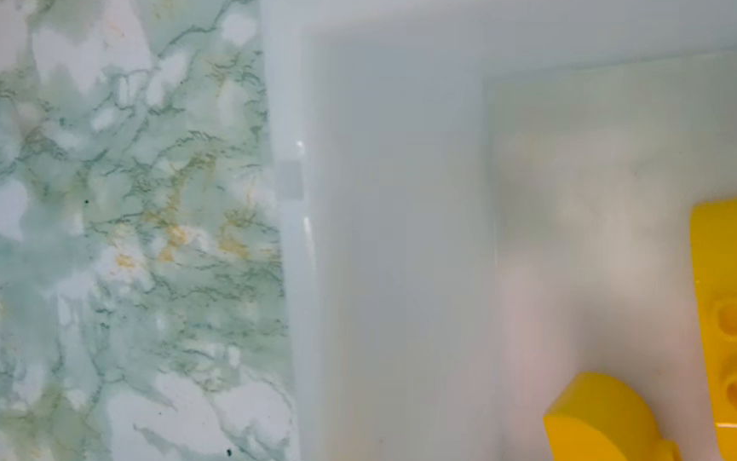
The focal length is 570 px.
From this vantage point, how far off is the point at <655, 417>, in millimetres? Reply in plain English.

Approximately 148 mm.

Identify whichever of the point at <170, 210> and the point at <40, 66> lies farther from the camera. Reply in plain English.

My answer is the point at <40, 66>.

What's the distance from my viewpoint to the point at <14, 155>, in millimetres? Reply in plain English.

Depth: 335 mm.

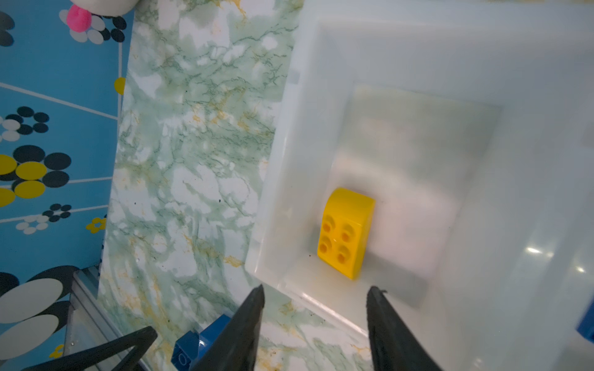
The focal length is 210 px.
From this vantage point, how far off is the point at <437, 105>, in millimetres? Reply in plain English.

Approximately 147 mm.

Identify whichever of the point at <344, 252> and the point at <149, 38> lies farther from the camera. Reply in plain English.

My answer is the point at <149, 38>.

What's the distance from my viewpoint to the point at <143, 100>, in millimetres? Reply in plain English.

Depth: 288 mm.

